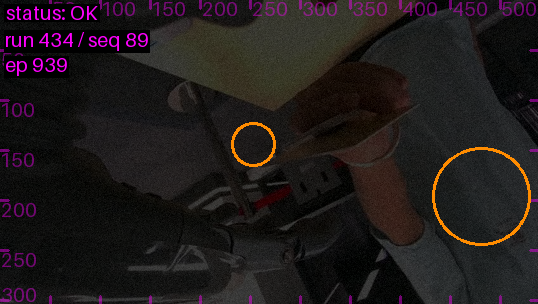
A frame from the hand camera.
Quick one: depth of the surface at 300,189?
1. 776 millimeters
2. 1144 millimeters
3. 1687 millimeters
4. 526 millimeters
2
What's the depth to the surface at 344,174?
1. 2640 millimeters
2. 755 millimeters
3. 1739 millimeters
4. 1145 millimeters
4
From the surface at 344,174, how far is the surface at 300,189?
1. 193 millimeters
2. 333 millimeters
1
